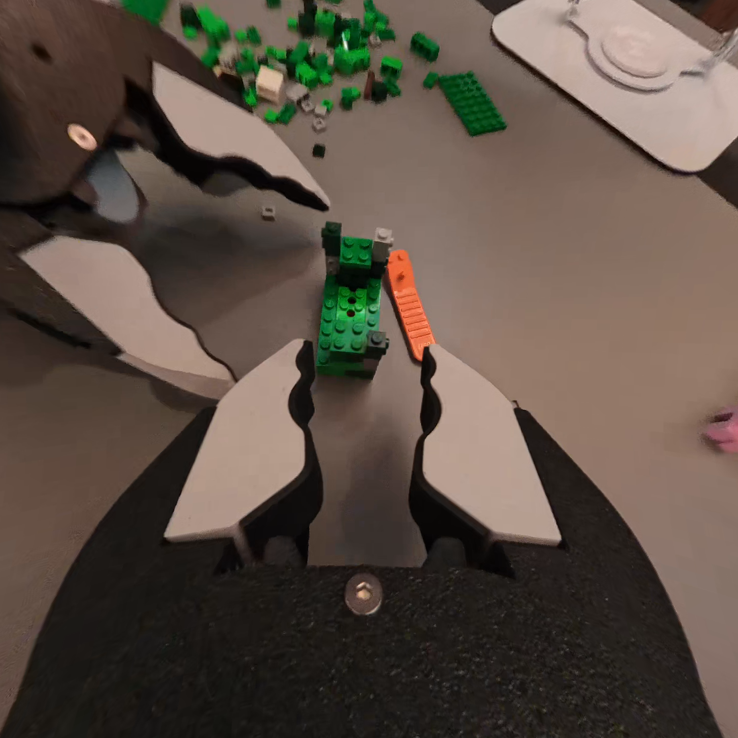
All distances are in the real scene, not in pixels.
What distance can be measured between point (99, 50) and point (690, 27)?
1.711 ft

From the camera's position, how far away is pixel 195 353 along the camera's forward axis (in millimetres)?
139

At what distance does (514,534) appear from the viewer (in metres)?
0.062

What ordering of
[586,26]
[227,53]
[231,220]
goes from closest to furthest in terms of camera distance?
[231,220]
[227,53]
[586,26]

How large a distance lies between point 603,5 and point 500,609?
512 millimetres

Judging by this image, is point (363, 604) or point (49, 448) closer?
point (363, 604)

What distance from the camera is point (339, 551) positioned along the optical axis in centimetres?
15.8

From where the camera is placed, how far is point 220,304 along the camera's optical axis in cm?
19.2

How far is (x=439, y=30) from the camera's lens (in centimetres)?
29.1

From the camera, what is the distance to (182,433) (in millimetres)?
82

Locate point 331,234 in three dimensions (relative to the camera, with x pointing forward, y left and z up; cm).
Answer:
(15.6, 1.8, 6.5)

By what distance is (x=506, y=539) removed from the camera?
2.40 inches

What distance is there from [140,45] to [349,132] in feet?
0.503

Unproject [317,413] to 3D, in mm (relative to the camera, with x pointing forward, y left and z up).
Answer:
(178, 28, -25)

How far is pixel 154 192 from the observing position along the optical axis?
21.1cm

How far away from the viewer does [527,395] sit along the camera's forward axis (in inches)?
7.60

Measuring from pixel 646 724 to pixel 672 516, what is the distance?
19.9 centimetres

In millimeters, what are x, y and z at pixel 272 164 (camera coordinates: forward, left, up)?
(158, 47, 100)

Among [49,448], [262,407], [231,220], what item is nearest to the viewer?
[262,407]

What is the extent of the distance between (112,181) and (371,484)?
179 mm

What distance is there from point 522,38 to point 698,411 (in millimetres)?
342

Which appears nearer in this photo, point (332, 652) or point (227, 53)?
point (332, 652)

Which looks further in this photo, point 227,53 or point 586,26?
point 586,26
